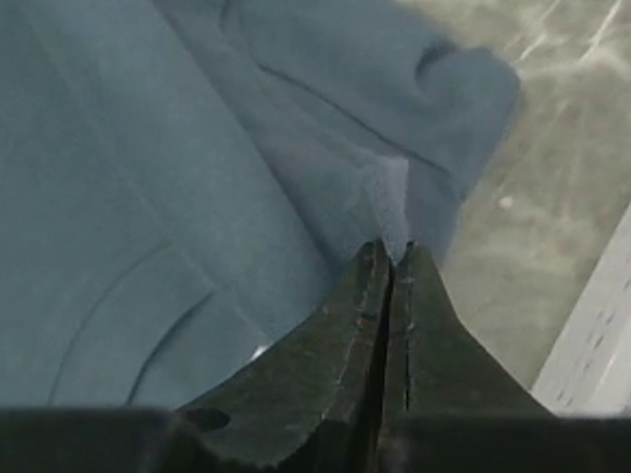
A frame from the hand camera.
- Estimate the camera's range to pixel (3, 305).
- ~0.302 meters
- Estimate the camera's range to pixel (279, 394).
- ~0.086 meters
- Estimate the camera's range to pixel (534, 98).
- ~0.340 meters
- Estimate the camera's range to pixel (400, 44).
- ~0.303 meters
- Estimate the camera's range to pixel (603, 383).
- ~0.241 meters
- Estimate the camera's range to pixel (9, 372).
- ~0.303 meters
